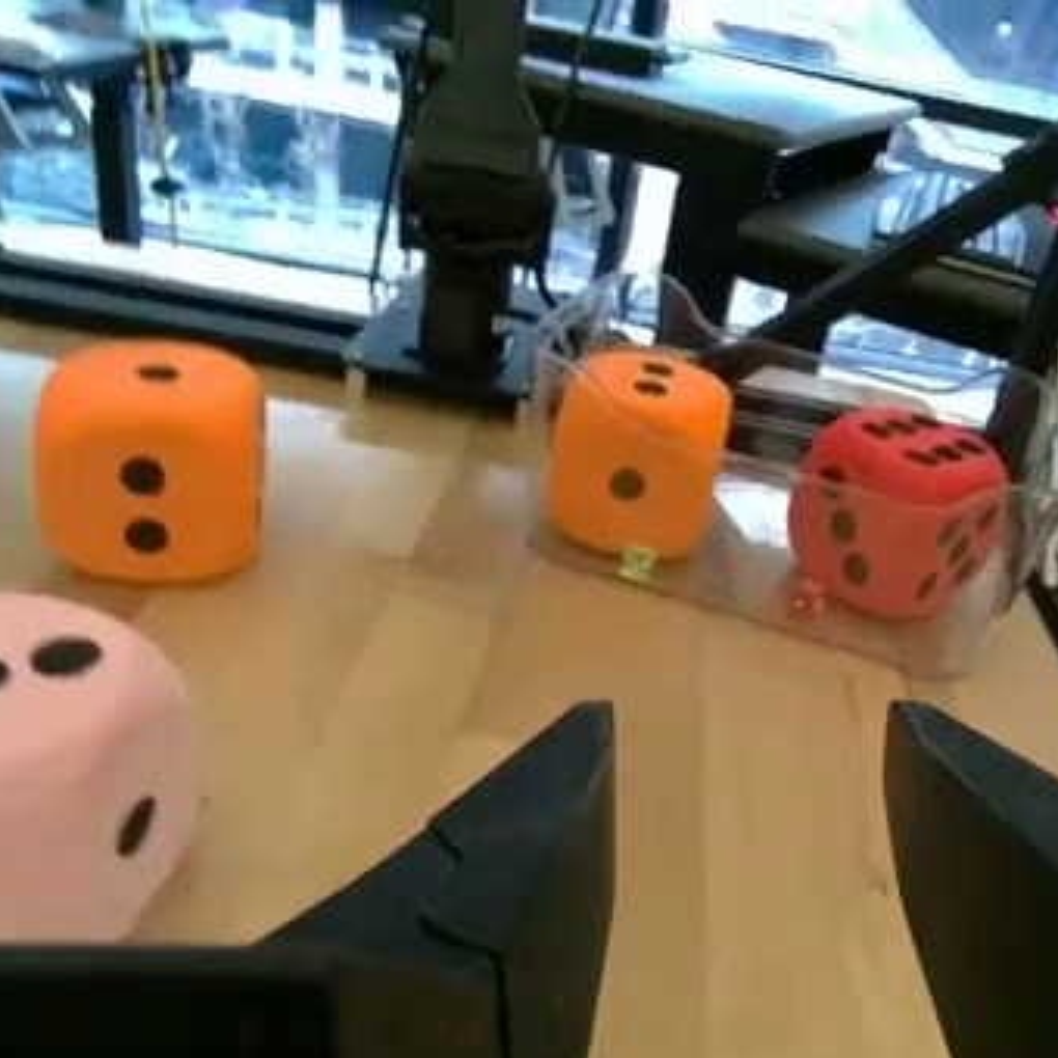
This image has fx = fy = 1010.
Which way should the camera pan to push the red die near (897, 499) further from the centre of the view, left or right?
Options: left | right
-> left
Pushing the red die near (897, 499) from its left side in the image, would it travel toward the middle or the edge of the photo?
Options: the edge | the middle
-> the edge
